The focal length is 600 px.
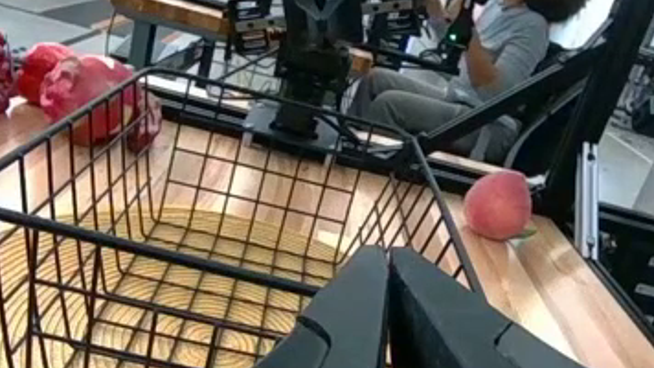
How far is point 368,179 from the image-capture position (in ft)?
2.415

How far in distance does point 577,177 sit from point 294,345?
0.757 metres

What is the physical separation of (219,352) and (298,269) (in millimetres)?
131

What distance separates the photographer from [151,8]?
5.442ft

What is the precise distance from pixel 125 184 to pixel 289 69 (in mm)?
269

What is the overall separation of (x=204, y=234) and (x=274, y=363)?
0.453 metres

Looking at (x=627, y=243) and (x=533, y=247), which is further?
(x=627, y=243)

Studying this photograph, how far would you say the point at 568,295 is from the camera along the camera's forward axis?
58.3cm

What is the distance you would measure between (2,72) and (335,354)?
25.51 inches

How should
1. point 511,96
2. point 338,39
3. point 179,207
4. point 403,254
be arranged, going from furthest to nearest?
point 511,96
point 338,39
point 179,207
point 403,254

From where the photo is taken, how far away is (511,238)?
0.671 meters

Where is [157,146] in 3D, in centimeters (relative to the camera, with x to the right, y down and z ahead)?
(-18.5, -4.1, 65.1)

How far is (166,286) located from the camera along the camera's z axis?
1.400ft

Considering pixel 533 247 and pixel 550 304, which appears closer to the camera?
pixel 550 304

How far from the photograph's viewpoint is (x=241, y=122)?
773 millimetres

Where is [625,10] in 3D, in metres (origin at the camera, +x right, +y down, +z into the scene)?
(0.356, -0.207, 0.693)

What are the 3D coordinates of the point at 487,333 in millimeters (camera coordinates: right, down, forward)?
(19, 18, 71)

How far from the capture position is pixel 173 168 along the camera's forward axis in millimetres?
611

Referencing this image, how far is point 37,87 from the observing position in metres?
0.637

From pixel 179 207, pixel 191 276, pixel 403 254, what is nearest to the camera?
pixel 403 254

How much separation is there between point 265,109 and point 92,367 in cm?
49.2

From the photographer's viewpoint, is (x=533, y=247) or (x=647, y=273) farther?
(x=647, y=273)

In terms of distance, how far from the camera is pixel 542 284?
1.938ft
